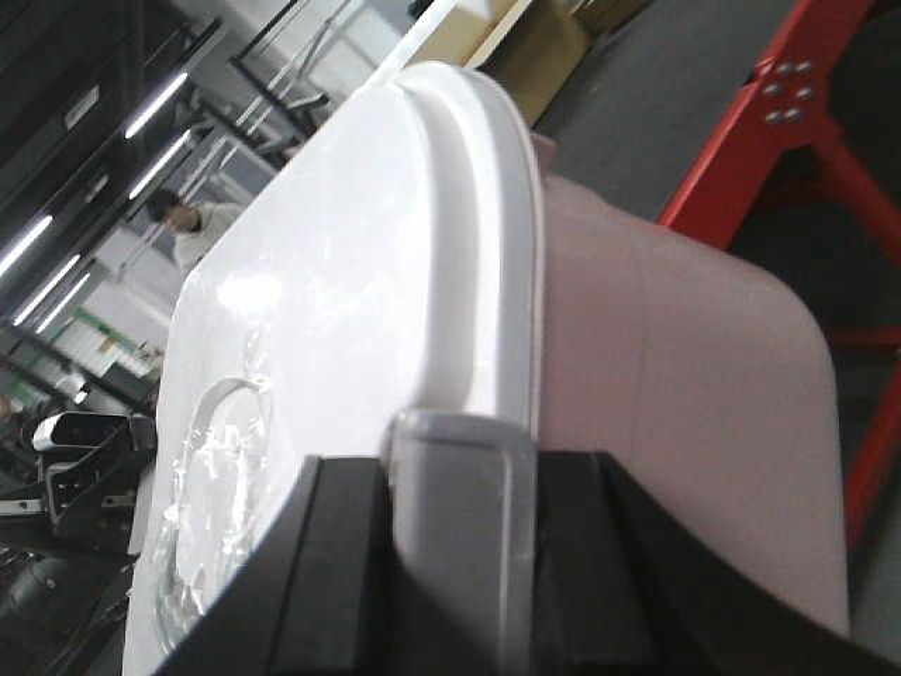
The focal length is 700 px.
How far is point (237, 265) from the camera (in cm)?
25.2
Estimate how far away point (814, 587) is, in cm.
16.6
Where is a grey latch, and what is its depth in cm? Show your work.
Location: (462, 465)
Endpoints: (394, 542), (534, 542)
Apparent size = 534 - 394 = 140 px
Actual size ≈ 1.9 cm
Distance = focal length · actual size / apparent size = 700 · 1.9 / 140 = 9.5 cm
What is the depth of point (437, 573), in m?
0.091
